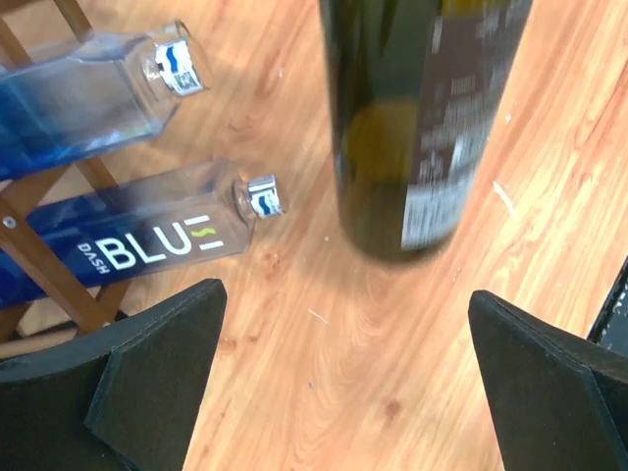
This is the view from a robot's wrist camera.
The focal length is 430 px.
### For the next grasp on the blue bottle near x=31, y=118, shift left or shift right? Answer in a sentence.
The side of the gripper that the blue bottle near x=31, y=118 is on is the left.

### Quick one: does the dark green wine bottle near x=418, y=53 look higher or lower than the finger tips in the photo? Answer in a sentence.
The dark green wine bottle near x=418, y=53 is higher in the photo.

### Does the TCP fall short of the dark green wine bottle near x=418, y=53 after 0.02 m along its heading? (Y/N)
Y

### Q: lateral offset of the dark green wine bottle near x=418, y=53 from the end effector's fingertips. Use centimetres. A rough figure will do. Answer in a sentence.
Measured left/right from the fingertips, the dark green wine bottle near x=418, y=53 sits 2 cm right.

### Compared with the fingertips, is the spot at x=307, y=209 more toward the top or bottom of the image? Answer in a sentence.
The spot at x=307, y=209 is nearer the top of the image than the fingertips.

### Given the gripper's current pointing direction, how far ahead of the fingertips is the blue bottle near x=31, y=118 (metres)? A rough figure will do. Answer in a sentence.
The along-axis distance from the fingertips to the blue bottle near x=31, y=118 works out to 0.14 m.

